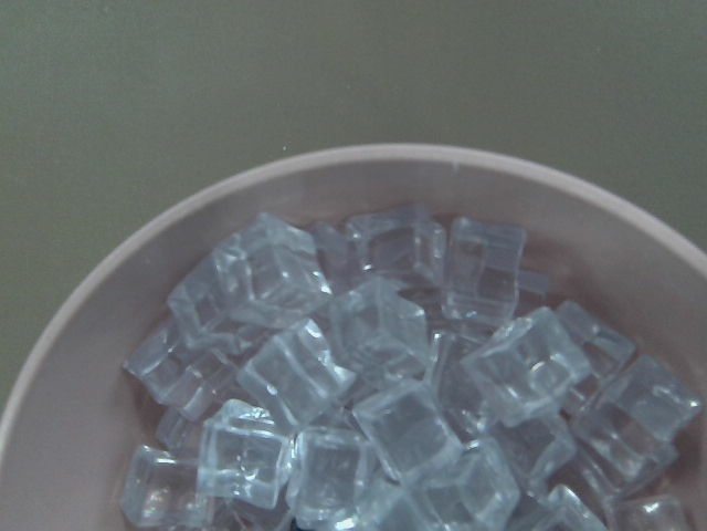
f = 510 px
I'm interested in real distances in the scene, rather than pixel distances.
Q1. Find the distance between point [496, 241] and point [454, 388]. A rough figure will do. Spell it out.
A1. two inches

Q2. please estimate depth for point [496, 241]
A rough figure will do. Spell it out.
A2. six inches

Q3. please estimate depth for point [219, 146]
A rough figure will do. Spell it out.
A3. nine inches

Q4. Say the depth of point [577, 439]. A rough figure will do. Spell it out.
A4. six inches

Q5. By what amount is point [103, 50] deeper than point [454, 388]? A rough figure will do. Spell it out.
A5. three inches

